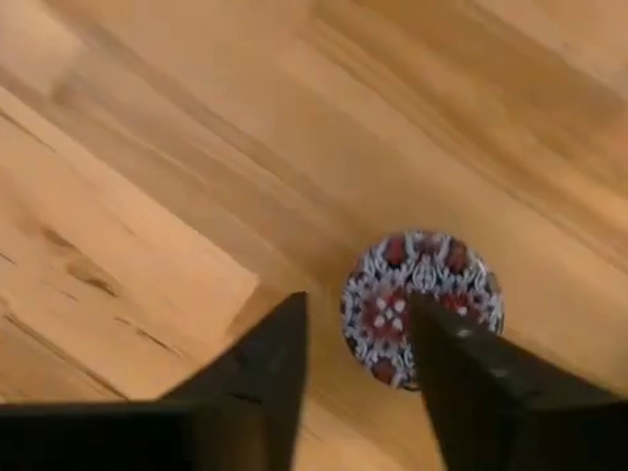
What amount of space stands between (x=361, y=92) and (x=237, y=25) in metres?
0.069

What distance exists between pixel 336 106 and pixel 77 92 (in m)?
0.131

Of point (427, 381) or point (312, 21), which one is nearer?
point (427, 381)

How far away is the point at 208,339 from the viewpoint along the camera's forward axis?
0.678ft

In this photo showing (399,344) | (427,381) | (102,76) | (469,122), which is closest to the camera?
(427,381)

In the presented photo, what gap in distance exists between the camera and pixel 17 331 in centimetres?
21.9

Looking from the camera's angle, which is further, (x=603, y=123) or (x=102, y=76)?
(x=102, y=76)

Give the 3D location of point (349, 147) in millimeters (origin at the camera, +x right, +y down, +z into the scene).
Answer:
(17, -41, 198)

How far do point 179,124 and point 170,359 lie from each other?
0.115 meters

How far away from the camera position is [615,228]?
7.21 inches

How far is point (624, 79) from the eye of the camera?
18.3 cm

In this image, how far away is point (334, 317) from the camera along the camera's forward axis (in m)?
0.199

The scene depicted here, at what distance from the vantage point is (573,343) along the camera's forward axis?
0.186 meters

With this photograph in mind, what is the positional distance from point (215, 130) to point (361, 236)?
0.286ft

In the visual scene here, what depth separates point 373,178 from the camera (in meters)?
0.197

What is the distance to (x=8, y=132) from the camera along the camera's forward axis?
0.721 ft

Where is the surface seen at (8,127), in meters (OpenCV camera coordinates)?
(-0.157, -0.056, 0.220)
